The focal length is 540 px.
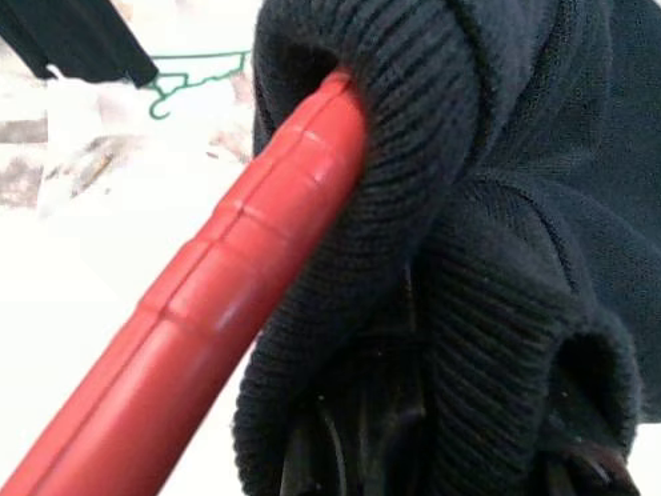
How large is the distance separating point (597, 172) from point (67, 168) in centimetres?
103.0

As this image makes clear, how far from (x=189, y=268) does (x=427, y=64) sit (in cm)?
3.2

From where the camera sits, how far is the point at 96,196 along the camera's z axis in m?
0.947

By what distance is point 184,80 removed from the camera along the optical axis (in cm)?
101.8

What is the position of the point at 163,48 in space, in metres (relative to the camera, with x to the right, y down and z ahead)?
(-0.336, -0.401, 1.063)

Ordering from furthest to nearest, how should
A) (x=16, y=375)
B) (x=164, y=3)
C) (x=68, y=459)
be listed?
(x=164, y=3), (x=16, y=375), (x=68, y=459)

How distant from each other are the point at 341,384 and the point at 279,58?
0.043m

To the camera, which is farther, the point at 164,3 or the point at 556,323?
the point at 164,3

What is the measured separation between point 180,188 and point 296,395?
2.960 ft

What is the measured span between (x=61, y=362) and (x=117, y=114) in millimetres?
468

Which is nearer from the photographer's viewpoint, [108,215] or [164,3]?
[108,215]

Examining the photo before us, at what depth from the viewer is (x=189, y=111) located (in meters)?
0.987

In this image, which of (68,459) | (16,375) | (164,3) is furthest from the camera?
(164,3)

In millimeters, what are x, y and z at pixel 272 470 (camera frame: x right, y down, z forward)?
(-7, 28, 68)

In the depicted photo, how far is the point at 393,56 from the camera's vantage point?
55 millimetres

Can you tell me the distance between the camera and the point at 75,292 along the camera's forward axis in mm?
879

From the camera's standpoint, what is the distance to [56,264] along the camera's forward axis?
2.975 ft

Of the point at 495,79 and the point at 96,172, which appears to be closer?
the point at 495,79

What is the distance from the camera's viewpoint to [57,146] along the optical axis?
100.9 cm

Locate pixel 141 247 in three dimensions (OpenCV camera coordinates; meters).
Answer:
(-0.313, -0.002, 0.891)

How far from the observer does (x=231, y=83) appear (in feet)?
3.264

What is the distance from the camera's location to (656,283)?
0.366 feet

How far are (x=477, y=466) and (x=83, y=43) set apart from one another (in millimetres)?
893
